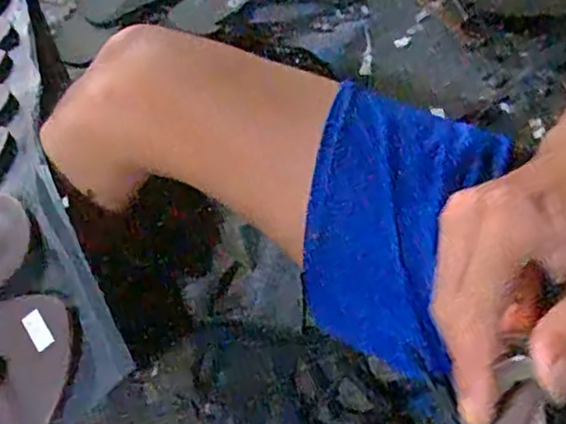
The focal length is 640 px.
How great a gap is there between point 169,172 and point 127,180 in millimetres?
36

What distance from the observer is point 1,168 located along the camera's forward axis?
466mm

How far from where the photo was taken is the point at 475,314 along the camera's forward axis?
0.270 meters

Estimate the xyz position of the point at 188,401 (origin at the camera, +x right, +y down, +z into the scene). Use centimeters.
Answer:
(-7.9, 15.7, 54.2)

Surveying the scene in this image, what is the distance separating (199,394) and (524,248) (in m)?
0.351

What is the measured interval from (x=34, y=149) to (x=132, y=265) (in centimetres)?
12.2

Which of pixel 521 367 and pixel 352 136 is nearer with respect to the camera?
pixel 521 367

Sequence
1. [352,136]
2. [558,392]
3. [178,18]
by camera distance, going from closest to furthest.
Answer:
[558,392] → [352,136] → [178,18]

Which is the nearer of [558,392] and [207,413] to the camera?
[558,392]

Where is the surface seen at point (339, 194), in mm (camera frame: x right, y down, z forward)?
(41, -13, 473)

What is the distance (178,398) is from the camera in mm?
540

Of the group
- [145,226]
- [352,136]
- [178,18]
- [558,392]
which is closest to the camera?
[558,392]

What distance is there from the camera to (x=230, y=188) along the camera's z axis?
53.9 cm

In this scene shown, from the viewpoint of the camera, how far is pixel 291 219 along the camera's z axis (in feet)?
1.898

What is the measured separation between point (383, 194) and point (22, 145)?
11.00 inches

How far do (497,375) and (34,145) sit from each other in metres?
0.362

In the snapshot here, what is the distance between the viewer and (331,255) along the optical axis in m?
0.489

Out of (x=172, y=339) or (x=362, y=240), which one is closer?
(x=362, y=240)

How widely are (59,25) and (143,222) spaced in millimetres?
352

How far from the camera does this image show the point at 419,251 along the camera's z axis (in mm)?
509

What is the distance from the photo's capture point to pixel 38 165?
0.459 meters

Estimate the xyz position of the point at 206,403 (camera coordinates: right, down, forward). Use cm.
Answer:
(-6.5, 16.0, 54.6)

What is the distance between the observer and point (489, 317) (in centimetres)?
26.8
